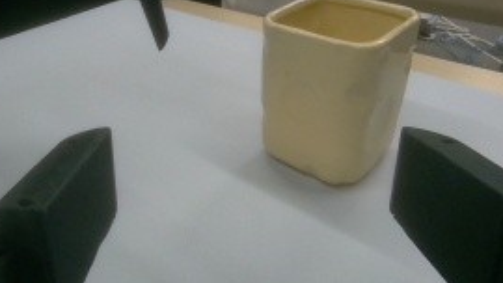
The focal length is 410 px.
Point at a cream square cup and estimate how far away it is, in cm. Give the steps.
Position in the image: (315, 142)
Edge pixels: (263, 74), (400, 101)
Apparent size = √((400 - 263)² + (101 - 74)²) = 140 px
True size ≈ 9.4 cm
Depth = focal length · true size / apparent size = 410 · 9.4 / 140 = 27.5 cm
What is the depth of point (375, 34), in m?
0.289
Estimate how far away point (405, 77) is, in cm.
27.1
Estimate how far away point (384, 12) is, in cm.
27.9
